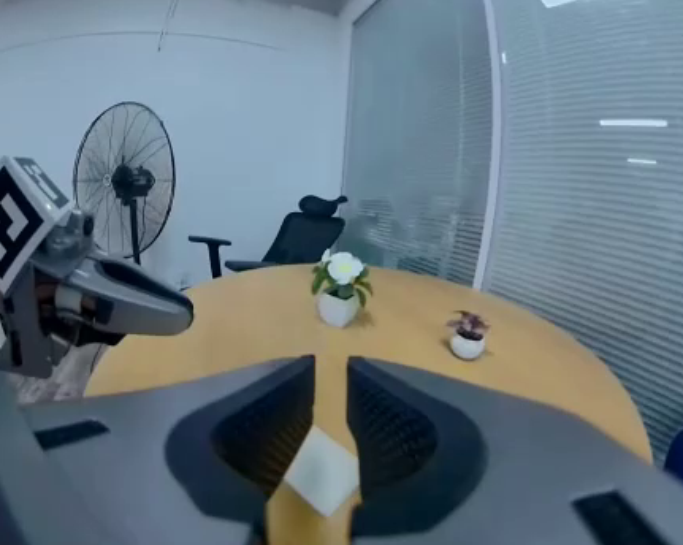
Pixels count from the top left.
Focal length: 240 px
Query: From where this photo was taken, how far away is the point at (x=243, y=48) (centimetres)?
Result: 115.6 centimetres
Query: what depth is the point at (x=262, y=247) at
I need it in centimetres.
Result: 163.3 centimetres
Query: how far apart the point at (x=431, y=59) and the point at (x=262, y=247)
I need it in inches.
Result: 59.6 inches
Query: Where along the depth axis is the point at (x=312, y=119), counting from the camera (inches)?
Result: 59.1 inches
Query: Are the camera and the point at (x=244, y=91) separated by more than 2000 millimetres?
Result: No
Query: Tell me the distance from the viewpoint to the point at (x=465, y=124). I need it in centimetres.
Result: 75.5 centimetres
